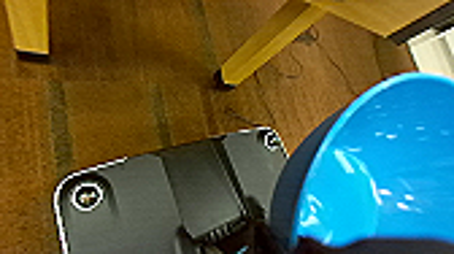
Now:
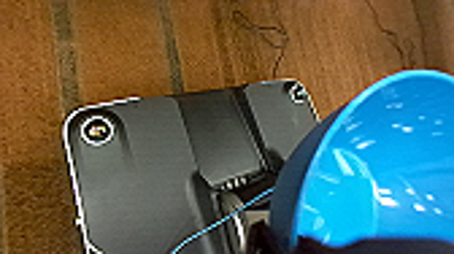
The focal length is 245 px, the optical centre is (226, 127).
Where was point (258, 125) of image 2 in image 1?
[236, 174]
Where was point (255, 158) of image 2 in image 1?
[235, 206]
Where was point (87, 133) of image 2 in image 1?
[78, 200]
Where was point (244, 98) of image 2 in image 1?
[223, 149]
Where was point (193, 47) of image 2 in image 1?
[173, 97]
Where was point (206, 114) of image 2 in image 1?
[189, 168]
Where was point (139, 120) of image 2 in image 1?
[126, 181]
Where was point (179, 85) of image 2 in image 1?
[161, 133]
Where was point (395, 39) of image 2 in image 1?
[356, 77]
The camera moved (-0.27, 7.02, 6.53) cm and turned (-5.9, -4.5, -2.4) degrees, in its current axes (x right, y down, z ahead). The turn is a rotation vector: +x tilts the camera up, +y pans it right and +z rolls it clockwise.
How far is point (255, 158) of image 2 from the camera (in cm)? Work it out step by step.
Same point in image 1: (235, 206)
Lens distortion: small
With the camera's turn undone = (235, 206) rotated by (5.9, 4.5, 2.4) degrees = (251, 180)
Disparity in y = 180 − 158 = 22 px
Pixels from centre = 180 − 127 = 53 px
Depth = (focal length × move down − pixels from centre × move ahead) ÷ disparity = (245 × 7.02 − 53 × 6.53) ÷ 22 = (1719.9 − 346.09) ÷ 22 = 1373.81 ÷ 22 = 62.4 cm
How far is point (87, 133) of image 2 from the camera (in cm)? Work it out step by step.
Same point in image 1: (78, 200)
Lens distortion: small
With the camera's turn undone = (78, 200) rotated by (5.9, 4.5, 2.4) degrees = (104, 165)
Disparity in y = 165 − 133 = 32 px
Pixels from centre = 165 − 127 = 38 px
Depth = (focal length × move down − pixels from centre × move ahead) ÷ disparity = (245 × 7.02 − 38 × 6.53) ÷ 32 = (1719.9 − 248.14) ÷ 32 = 1471.76 ÷ 32 = 46.0 cm
